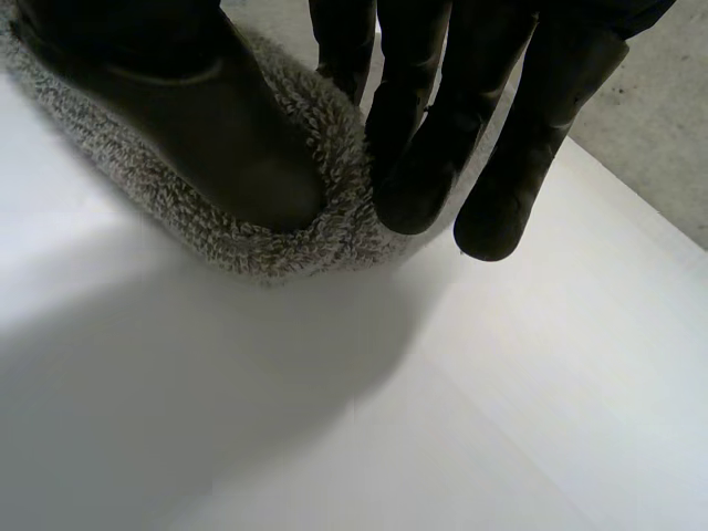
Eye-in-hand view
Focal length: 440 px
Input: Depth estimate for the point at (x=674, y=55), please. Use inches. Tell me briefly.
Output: From the lens, the point at (x=674, y=55) is about 19.9 inches away.
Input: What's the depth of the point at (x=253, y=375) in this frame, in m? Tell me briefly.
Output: The range from the camera to the point at (x=253, y=375) is 0.150 metres.
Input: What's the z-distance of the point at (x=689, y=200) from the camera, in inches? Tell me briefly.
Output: The point at (x=689, y=200) has a depth from the camera of 21.4 inches.
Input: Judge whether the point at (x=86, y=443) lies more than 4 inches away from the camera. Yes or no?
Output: yes
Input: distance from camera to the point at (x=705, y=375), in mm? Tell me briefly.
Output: Seen from the camera, the point at (x=705, y=375) lies at a depth of 296 millimetres.
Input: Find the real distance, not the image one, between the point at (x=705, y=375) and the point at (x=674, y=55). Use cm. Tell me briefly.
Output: As the crow flies, the point at (x=705, y=375) to the point at (x=674, y=55) is 40.4 centimetres.
